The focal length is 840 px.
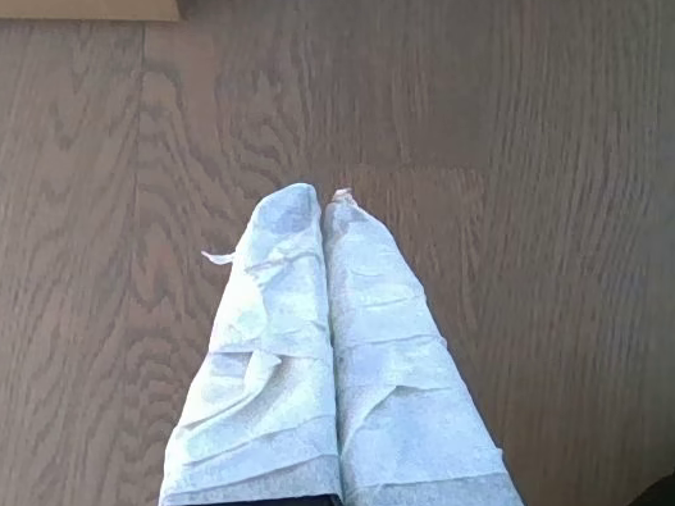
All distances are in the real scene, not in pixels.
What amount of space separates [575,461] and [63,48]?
510mm

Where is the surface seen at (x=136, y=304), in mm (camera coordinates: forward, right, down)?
(631, -157, 39)

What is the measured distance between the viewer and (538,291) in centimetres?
66.6

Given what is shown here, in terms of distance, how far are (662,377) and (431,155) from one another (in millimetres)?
247

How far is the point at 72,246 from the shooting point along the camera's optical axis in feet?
2.049

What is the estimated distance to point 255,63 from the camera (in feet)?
2.109

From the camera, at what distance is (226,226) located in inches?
25.21

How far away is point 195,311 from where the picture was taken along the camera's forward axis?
0.637 meters

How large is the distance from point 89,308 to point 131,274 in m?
0.042

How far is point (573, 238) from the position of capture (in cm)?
66.9

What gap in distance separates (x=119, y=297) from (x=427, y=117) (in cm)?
27.6

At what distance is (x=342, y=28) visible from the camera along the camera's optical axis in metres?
0.650

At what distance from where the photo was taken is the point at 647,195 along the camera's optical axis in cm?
67.5

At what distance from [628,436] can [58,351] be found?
1.461 feet

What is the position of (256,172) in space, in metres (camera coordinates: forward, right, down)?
(0.643, -0.065, -0.063)

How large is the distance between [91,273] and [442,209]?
276 millimetres

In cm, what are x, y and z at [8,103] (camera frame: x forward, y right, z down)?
(61.9, -25.6, -11.7)

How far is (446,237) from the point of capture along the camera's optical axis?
25.92 inches
